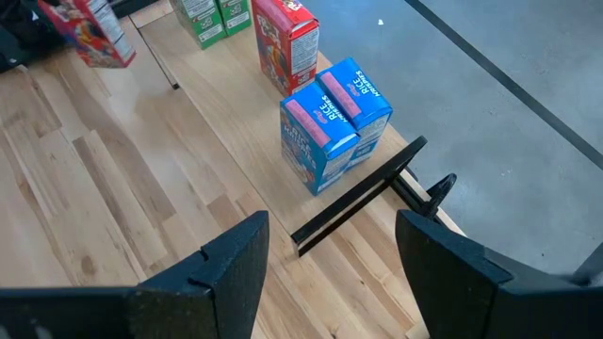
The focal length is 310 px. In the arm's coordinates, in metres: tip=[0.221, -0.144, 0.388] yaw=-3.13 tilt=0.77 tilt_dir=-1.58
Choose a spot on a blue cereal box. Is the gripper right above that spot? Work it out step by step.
Blue cereal box: at (318, 137)
Spot straight below the gripper: (310, 283)
Offset right in the picture: about 0.001 m
Offset up in the picture: about 0.105 m
Picture right, in the arm's axes = (cos(yaw), sin(yaw)) = (cos(-3.13), sin(-3.13)) = (-1.000, -0.012)
Picture up, in the arm's axes = (-sin(yaw), cos(yaw)) = (0.012, -1.000)
Move = offset right * picture right + offset up * picture up = 0.001 * (-1.000, -0.012) + 0.105 * (0.012, -1.000) = (0.000, -0.105) m
New position = tip + move = (0.221, -0.144) + (0.000, -0.105) = (0.221, -0.249) m
Distance to move = sqrt(0.000^2 + (-0.105)^2) = 0.105 m
Lined up (within 0.02 m)? 0.105 >= 0.02, so no
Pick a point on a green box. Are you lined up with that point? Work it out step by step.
Green box: at (210, 34)
Spot straight below the gripper: (310, 283)
Offset right in the picture: about -0.146 m
Offset up in the picture: about 0.324 m
Picture right, in the arm's axes = (cos(yaw), sin(yaw)) = (cos(-3.13), sin(-3.13)) = (-1.000, -0.012)
Picture up, in the arm's axes = (-sin(yaw), cos(yaw)) = (0.012, -1.000)
Move = offset right * picture right + offset up * picture up = -0.146 * (-1.000, -0.012) + 0.324 * (0.012, -1.000) = (0.150, -0.322) m
New position = tip + move = (0.221, -0.144) + (0.150, -0.322) = (0.371, -0.466) m
Distance to move = sqrt(0.150^2 + (-0.322)^2) = 0.355 m
Lined up (within 0.02 m)? 0.355 >= 0.02, so no
